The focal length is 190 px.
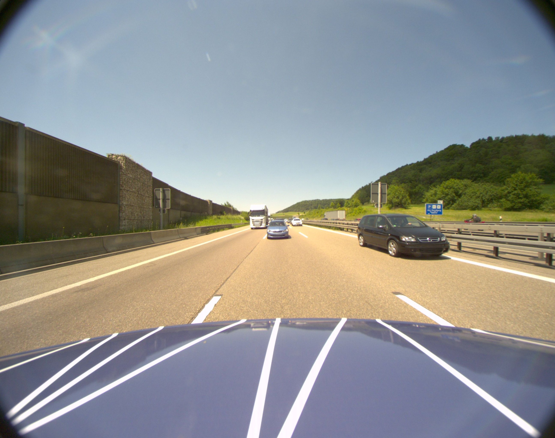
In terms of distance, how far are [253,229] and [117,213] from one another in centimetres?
2063

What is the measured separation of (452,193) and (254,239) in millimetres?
77900

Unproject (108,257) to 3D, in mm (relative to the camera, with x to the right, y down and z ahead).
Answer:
(-7964, 1699, 9110)

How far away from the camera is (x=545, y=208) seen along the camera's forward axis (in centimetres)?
4731

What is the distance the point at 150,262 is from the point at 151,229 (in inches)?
344

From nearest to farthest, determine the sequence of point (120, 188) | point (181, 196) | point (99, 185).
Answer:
point (99, 185), point (120, 188), point (181, 196)

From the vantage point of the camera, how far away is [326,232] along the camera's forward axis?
68.8 feet

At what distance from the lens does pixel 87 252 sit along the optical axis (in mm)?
8459

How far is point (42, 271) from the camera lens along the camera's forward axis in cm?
657

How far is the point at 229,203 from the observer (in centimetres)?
7952

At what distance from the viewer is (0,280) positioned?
18.5 ft

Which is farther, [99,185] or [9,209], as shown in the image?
[99,185]

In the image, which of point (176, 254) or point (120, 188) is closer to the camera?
point (176, 254)

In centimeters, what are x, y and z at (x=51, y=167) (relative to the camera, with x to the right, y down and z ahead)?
(-1029, -243, 882)

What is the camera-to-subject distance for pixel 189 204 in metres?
31.5

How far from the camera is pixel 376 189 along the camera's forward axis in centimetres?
1585

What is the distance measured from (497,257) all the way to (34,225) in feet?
58.9

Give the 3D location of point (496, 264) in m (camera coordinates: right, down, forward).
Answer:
(7.19, 1.43, 6.45)

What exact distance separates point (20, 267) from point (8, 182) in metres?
3.76

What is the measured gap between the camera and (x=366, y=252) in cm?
881

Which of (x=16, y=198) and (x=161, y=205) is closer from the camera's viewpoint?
(x=16, y=198)

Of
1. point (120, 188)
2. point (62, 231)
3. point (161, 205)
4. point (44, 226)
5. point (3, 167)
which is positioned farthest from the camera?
point (161, 205)

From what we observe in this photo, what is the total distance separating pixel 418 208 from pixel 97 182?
312ft
